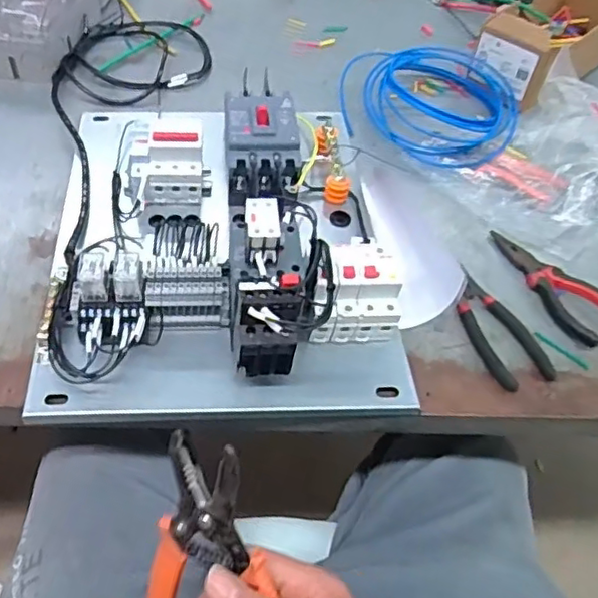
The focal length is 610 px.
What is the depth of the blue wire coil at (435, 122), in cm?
76.9
